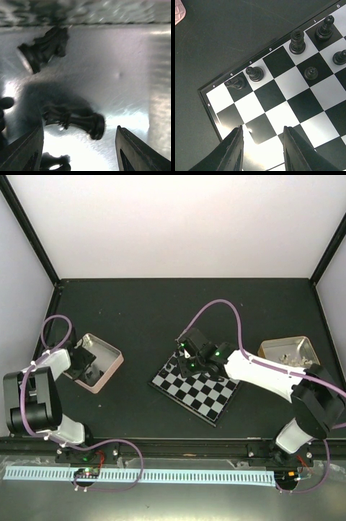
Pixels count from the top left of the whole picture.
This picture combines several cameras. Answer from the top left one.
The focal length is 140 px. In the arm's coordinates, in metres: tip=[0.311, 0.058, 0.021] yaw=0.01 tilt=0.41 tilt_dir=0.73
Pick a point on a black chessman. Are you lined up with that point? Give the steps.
Black chessman: pixel (75, 121)
Where the gripper would land: (74, 125)
Error right in the picture ≈ -0.003 m
Error up in the picture ≈ 0.009 m
Picture right, in the arm's axes = (cos(yaw), sin(yaw)) = (cos(0.01), sin(0.01)) = (1.000, 0.010)
Picture up, in the arm's axes = (-sin(yaw), cos(yaw)) = (-0.010, 1.000)
Move = error right × picture right + error up × picture up = -0.003 × (1.000, 0.010) + 0.009 × (-0.010, 1.000) = (-0.003, 0.009) m
Goal = tip + move = (0.311, 0.058) + (-0.003, 0.009) = (0.308, 0.067) m
Length of the move = √((-0.003)² + 0.009²) = 0.009 m
Lined up (within 0.02 m)? 0.009 < 0.02, so yes
